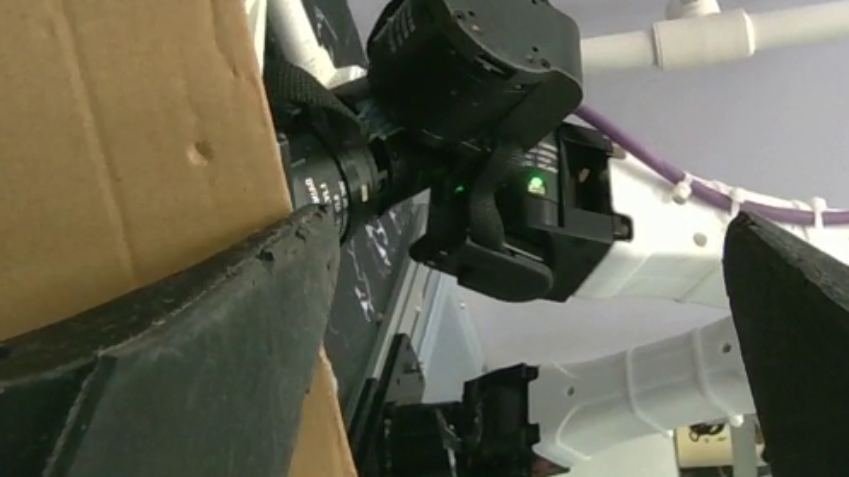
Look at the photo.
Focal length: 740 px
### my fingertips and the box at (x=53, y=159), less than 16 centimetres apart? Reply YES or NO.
YES

